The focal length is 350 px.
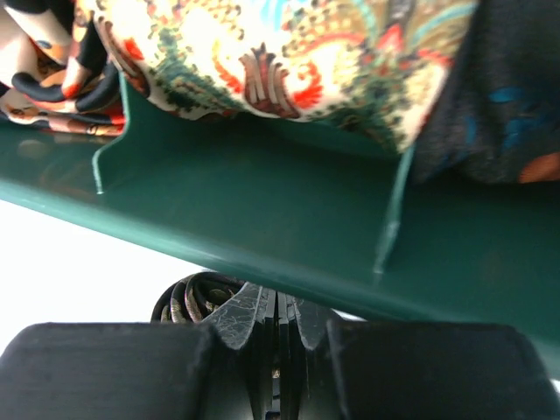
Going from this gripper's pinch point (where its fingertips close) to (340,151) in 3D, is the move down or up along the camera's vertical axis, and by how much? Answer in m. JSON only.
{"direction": "up", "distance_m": 0.035}

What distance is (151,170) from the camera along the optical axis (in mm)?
84

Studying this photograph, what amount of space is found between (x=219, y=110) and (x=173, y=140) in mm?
17

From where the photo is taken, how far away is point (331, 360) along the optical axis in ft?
0.095

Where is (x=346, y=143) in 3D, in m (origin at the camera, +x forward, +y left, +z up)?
(0.101, -0.020, 0.019)

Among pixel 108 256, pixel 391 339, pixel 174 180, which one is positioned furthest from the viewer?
pixel 108 256

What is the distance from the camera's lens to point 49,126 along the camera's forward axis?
100 millimetres

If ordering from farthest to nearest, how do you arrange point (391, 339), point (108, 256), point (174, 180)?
point (108, 256) > point (174, 180) > point (391, 339)

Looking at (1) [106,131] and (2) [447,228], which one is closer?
(2) [447,228]

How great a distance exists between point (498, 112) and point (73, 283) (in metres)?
0.267

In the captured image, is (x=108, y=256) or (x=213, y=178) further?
(x=108, y=256)

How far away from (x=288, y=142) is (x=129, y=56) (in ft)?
0.161

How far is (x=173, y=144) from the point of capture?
0.301 ft

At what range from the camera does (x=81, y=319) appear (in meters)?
0.259

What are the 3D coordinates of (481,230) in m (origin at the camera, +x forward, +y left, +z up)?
(0.068, -0.041, -0.004)

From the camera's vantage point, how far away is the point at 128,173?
0.079 m

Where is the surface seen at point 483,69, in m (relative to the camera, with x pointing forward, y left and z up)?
(0.056, -0.034, 0.023)

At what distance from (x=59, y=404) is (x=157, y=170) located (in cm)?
6.3

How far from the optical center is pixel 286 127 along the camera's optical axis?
108 millimetres

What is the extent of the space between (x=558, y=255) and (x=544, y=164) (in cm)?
1.7

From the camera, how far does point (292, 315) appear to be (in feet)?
0.270

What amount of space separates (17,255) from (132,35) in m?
0.261

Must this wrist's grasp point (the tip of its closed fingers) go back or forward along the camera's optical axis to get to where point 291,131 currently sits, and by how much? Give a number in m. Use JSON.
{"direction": "back", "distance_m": 0.042}

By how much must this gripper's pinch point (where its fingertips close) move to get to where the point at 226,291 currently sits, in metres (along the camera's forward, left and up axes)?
(0.016, 0.022, -0.021)

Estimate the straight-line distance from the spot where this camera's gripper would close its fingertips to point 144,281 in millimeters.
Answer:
103

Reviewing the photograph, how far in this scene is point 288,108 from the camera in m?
0.062

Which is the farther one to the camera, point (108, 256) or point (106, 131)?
point (108, 256)
